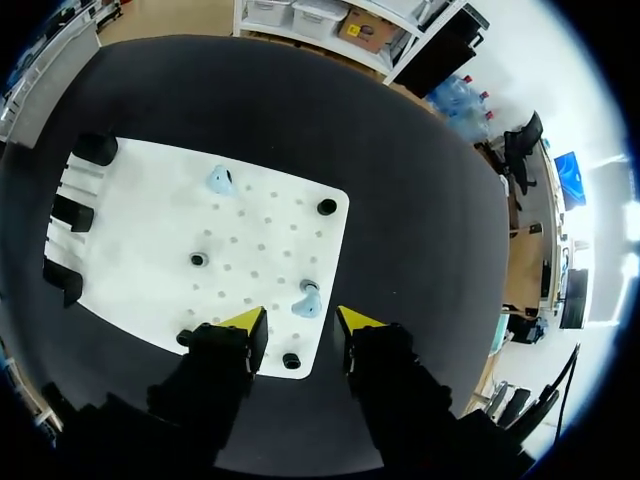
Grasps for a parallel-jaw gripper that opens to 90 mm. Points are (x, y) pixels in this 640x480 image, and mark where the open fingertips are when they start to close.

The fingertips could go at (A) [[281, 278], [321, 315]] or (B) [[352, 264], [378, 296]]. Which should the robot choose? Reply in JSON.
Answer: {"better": "A", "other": "misses"}

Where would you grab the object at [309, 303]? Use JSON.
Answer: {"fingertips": [[280, 283], [317, 316]]}

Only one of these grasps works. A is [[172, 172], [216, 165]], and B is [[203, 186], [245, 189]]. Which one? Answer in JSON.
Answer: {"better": "B", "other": "finger_hits_object"}

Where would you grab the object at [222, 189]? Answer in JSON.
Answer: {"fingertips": [[199, 191], [247, 185]]}

